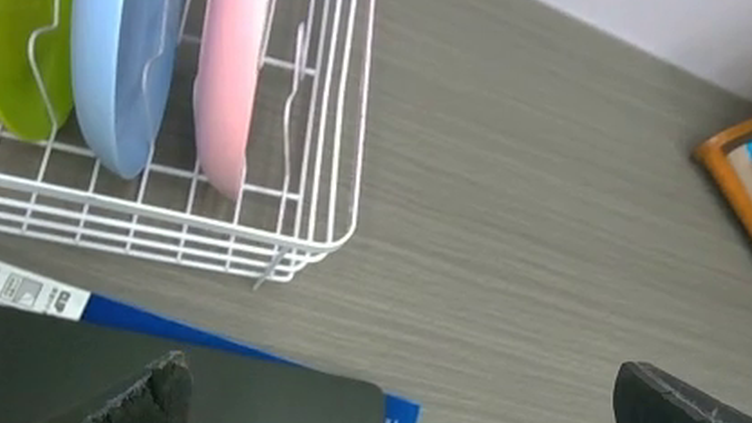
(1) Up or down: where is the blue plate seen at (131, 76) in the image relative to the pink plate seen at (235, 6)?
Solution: Down
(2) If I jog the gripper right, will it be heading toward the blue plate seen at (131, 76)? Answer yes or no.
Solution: No
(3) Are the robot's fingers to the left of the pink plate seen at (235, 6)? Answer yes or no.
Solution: No
